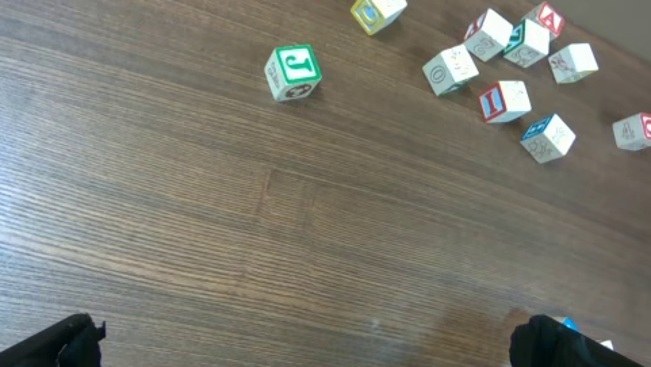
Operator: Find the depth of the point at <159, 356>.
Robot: approximately 10.4 inches
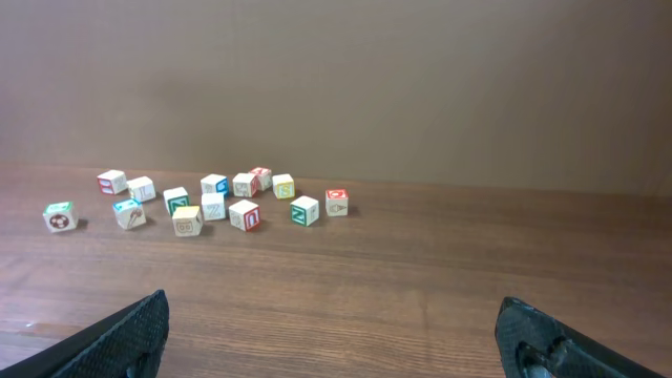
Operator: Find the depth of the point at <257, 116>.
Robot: approximately 23.6 inches
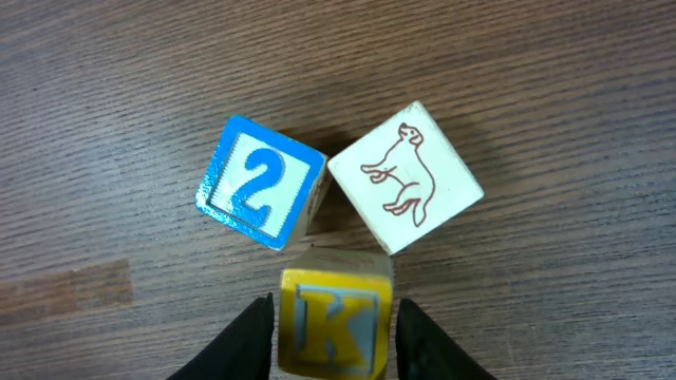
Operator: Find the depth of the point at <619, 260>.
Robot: approximately 4.2 inches
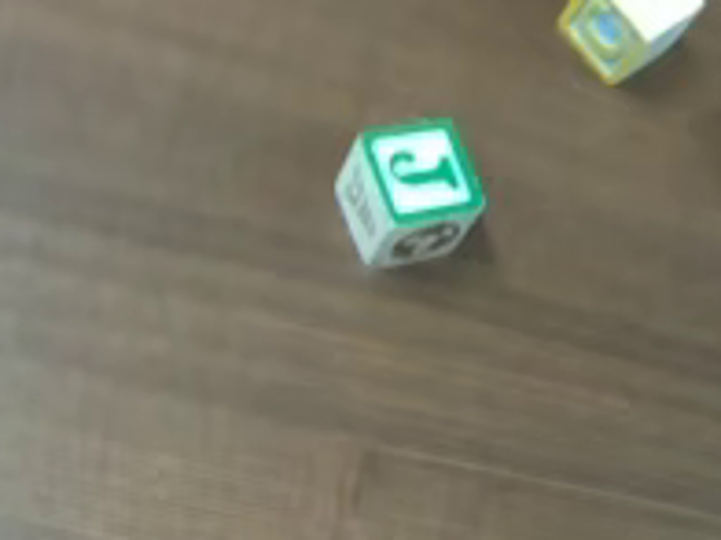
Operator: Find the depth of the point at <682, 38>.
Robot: approximately 16.7 inches
